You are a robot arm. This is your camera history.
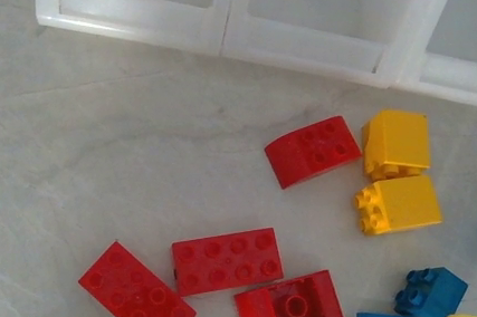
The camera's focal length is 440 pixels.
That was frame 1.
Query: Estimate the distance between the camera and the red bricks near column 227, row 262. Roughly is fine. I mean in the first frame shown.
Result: ~10 in.
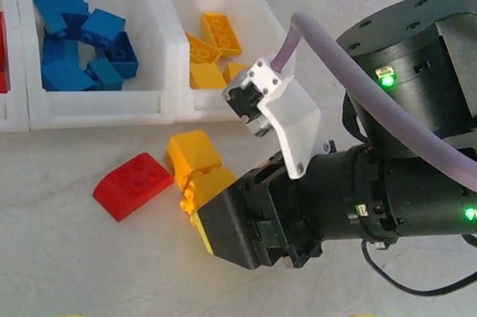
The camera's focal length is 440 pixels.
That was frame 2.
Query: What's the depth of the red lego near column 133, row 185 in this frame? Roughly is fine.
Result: ~13 in.
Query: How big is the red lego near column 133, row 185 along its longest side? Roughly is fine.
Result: ~2 in.
